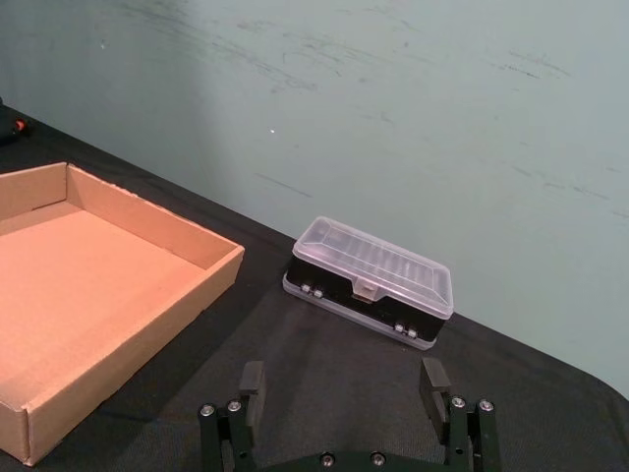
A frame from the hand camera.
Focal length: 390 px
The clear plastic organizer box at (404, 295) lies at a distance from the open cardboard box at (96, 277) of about 25.6 centimeters.
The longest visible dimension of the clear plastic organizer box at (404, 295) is 15.0 centimeters.
